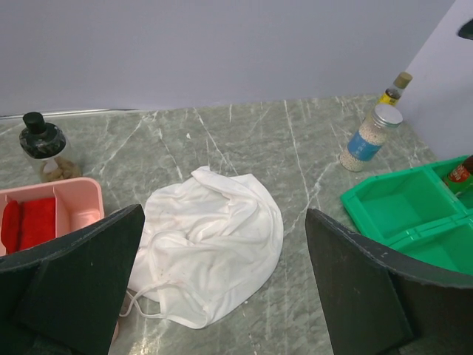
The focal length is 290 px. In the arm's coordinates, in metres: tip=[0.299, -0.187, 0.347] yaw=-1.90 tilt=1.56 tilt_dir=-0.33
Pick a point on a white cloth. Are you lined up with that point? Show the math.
White cloth: pixel (211, 245)
Going straight down, the gripper lands at: (188, 336)
Offset right in the image ≈ 0.019 m
Offset up in the image ≈ 0.124 m
Image right, in the arm's axes = (cos(yaw), sin(yaw)) = (cos(-1.90), sin(-1.90)) = (-0.323, -0.946)
Image up, in the arm's axes = (-sin(yaw), cos(yaw)) = (0.946, -0.323)
Move = offset right × image right + offset up × image up = 0.019 × (-0.323, -0.946) + 0.124 × (0.946, -0.323) = (0.111, -0.058) m
New position = tip + move = (0.299, -0.187) + (0.111, -0.058) = (0.410, -0.245) m
Distance to move = √(0.111² + (-0.058)²) = 0.125 m
Lined up (within 0.02 m)? 0.125 ≥ 0.02, so no
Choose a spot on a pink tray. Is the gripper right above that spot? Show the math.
Pink tray: pixel (79, 205)
Going straight down, the gripper lands at: (188, 336)
Offset right in the image ≈ -0.199 m
Offset up in the image ≈ 0.177 m
Image right, in the arm's axes = (cos(yaw), sin(yaw)) = (cos(-1.90), sin(-1.90)) = (-0.323, -0.946)
Image up, in the arm's axes = (-sin(yaw), cos(yaw)) = (0.946, -0.323)
Move = offset right × image right + offset up × image up = -0.199 × (-0.323, -0.946) + 0.177 × (0.946, -0.323) = (0.232, 0.131) m
New position = tip + move = (0.299, -0.187) + (0.232, 0.131) = (0.531, -0.056) m
Distance to move = √(0.232² + 0.131²) = 0.266 m
Lined up (within 0.02 m)? 0.266 ≥ 0.02, so no
